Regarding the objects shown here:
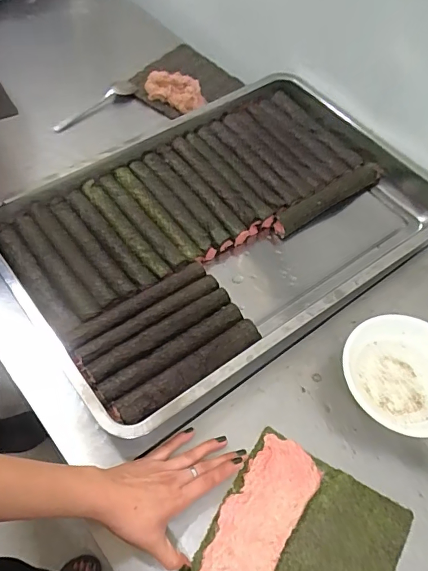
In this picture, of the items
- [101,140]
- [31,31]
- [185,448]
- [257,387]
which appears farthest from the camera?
[31,31]

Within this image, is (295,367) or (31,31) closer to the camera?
(295,367)

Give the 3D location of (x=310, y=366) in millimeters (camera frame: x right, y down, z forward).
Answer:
(120, 103, 537)

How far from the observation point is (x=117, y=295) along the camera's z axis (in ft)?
1.783

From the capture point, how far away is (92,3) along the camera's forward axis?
925 mm

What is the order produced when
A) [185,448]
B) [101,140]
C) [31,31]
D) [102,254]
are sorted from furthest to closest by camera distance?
[31,31] → [101,140] → [102,254] → [185,448]

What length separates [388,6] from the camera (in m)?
1.672

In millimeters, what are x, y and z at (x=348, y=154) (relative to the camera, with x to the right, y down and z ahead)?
(204, -196, 719)

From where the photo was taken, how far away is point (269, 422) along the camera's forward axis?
487 mm

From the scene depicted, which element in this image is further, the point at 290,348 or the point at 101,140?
the point at 101,140

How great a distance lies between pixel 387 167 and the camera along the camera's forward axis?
711mm

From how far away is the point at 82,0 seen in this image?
917 millimetres

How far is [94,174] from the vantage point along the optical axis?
0.648m

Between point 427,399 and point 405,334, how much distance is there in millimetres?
81

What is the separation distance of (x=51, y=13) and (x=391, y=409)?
94.6 cm

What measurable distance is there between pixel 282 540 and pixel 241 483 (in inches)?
2.71

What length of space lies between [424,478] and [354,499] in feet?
0.293

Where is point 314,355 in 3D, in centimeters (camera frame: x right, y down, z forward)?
(12.7, 9.1, 54.7)

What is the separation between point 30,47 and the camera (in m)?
0.944

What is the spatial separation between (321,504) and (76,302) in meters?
0.370

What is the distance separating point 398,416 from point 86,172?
525mm

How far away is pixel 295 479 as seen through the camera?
17.56 inches

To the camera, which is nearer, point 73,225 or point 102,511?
point 102,511
